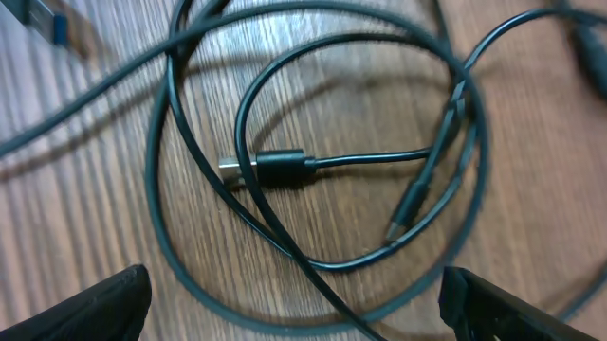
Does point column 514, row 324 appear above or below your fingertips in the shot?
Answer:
below
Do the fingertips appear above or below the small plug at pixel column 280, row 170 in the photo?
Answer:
below
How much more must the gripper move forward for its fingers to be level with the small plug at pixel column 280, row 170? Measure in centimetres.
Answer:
2.9 cm
